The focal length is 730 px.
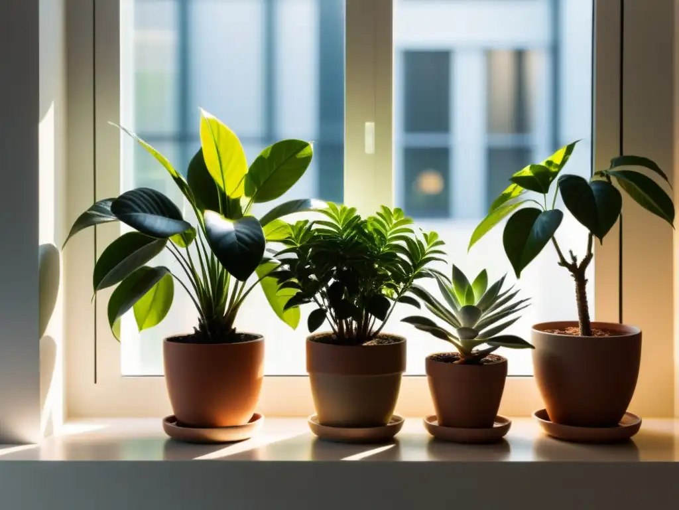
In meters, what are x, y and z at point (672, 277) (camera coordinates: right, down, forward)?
(0.76, 0.05, 1.66)

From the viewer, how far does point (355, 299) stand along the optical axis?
1.46m

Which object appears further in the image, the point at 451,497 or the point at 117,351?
the point at 117,351

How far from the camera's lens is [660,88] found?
165cm

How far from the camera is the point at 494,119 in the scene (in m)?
1.70

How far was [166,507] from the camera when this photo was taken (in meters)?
1.36

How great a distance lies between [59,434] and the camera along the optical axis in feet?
5.06

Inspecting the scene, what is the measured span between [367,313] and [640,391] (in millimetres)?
710

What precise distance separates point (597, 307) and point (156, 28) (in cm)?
121

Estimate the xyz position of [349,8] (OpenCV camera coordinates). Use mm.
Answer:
(24, -565, 1664)

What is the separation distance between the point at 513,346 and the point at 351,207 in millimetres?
461

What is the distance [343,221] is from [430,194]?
0.32 meters

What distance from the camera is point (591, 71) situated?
169cm

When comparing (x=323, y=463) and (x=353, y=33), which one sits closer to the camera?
(x=323, y=463)

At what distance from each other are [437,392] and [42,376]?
0.81m

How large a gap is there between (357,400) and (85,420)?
2.18ft

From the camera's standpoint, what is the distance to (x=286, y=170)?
4.79 feet

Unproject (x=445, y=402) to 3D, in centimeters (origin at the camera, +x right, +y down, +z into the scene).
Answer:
(21, 30, 147)

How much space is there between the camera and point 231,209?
146cm

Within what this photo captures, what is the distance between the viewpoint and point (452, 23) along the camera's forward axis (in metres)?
1.70

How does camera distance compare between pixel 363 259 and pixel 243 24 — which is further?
pixel 243 24
